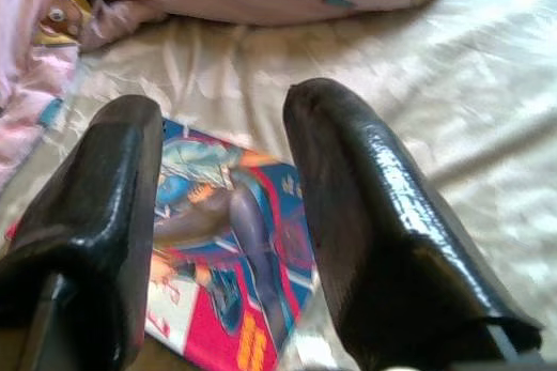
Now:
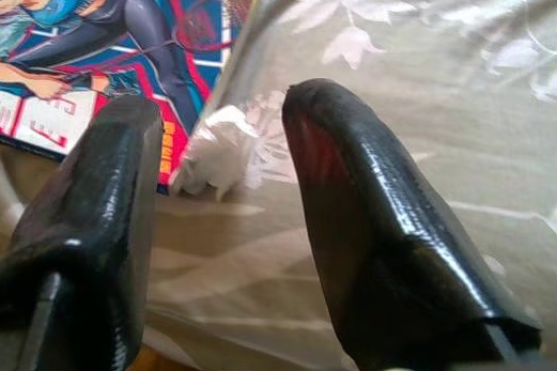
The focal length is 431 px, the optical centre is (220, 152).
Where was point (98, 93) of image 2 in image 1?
[201, 287]
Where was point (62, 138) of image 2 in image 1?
[165, 326]
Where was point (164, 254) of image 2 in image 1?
out of view
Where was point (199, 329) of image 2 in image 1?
out of view
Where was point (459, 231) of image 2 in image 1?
on the gripper
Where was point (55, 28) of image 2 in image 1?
[167, 209]
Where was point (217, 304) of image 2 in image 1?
out of view
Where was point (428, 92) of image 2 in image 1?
hidden
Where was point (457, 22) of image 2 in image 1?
[525, 278]
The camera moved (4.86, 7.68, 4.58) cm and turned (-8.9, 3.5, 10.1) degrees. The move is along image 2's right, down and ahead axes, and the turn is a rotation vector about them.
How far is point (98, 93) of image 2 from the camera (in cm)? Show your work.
In image 1: (201, 287)
Lens distortion: small
With the camera's turn undone = (201, 287) rotated by (8.9, -3.5, -10.1) degrees = (193, 220)
Parallax in y = 220 - 93 = 127 px
Pixels from centre = 220 - 152 = 68 px
Depth = (focal length * move down - pixels from centre * move ahead) / parallax = (431 * 7.68 - 68 * 4.58) / 127 = (3310.08 - 311.44) / 127 = 2998.64 / 127 = 23.6 cm
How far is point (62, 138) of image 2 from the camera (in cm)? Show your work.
In image 1: (165, 326)
Lens distortion: small
With the camera's turn undone = (165, 326) rotated by (8.9, -3.5, -10.1) degrees = (166, 262)
Parallax in y = 262 - 138 = 124 px
Pixels from centre = 262 - 152 = 110 px
Depth = (focal length * move down - pixels from centre * move ahead) / parallax = (431 * 7.68 - 110 * 4.58) / 124 = (3310.08 - 503.8) / 124 = 2806.28 / 124 = 22.6 cm
